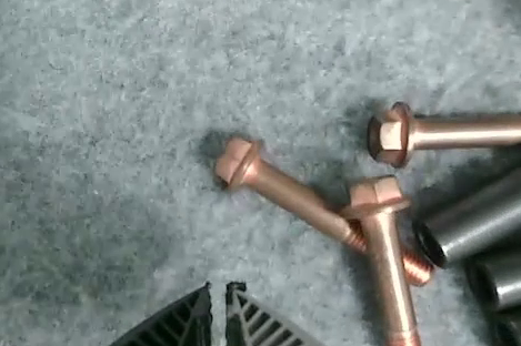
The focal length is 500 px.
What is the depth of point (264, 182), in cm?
15.0
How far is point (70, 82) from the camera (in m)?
0.164
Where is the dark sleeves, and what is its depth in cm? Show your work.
Location: (488, 216)
Edges: (471, 195), (496, 242)
Span in pixels = sqrt((496 - 471)^2 + (242 - 195)^2) = 53 px
Actual span: about 1.5 cm
Distance from the camera = focal length * actual span / span in pixels = 500 * 1.5 / 53 = 14.2 cm
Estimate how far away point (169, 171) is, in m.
0.160
